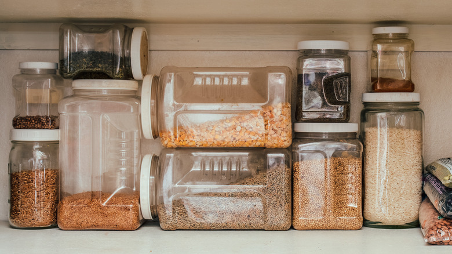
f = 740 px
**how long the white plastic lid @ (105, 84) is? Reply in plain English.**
The real-world length of the white plastic lid @ (105, 84) comes to approximately 0.11 meters.

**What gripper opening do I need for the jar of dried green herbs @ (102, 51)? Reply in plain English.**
The jar of dried green herbs @ (102, 51) is approximately 0.09 meters in width.

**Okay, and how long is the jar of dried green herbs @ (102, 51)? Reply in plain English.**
Judging from the image, the jar of dried green herbs @ (102, 51) is about 0.15 meters long.

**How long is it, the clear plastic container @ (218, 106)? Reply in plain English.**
The estimated length of the clear plastic container @ (218, 106) is 0.25 meters.

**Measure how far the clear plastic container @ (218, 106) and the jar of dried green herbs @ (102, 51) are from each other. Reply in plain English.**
Between the clear plastic container @ (218, 106) and the jar of dried green herbs @ (102, 51), the distance is 0.22 meters.

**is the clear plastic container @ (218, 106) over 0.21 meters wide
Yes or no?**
No

